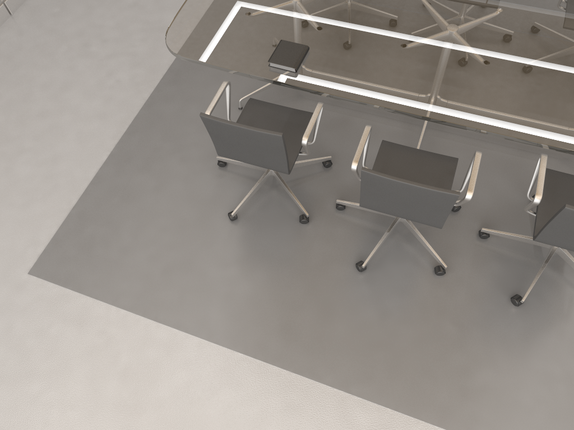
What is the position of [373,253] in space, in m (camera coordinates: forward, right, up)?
(2.72, 0.47, -0.21)

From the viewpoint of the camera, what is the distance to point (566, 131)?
2.29 meters

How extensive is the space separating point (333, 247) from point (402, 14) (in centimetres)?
136

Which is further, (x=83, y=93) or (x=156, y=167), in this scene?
(x=83, y=93)

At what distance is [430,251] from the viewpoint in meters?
2.72

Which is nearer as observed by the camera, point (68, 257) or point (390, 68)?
point (390, 68)

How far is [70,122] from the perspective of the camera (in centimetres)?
346

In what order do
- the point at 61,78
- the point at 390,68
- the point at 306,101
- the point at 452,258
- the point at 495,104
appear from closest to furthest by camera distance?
the point at 495,104, the point at 390,68, the point at 452,258, the point at 306,101, the point at 61,78

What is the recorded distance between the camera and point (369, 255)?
2.81 metres

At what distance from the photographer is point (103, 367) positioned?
8.43 feet

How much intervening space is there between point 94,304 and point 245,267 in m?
0.86

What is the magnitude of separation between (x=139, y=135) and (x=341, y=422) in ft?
7.26

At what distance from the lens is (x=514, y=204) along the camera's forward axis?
2.93m

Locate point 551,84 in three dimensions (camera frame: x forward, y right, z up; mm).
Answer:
(2440, 1300, 642)

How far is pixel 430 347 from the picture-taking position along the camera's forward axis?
2.53 metres

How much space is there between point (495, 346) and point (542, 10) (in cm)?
183

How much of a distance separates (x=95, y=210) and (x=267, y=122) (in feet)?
3.97

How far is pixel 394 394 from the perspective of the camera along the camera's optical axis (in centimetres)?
242

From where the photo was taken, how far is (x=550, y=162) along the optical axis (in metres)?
3.07

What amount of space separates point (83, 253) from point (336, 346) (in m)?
1.56

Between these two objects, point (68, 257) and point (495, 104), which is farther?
point (68, 257)

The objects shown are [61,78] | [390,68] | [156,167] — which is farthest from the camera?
[61,78]

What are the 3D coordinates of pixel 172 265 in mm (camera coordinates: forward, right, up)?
(2845, -656, -290)
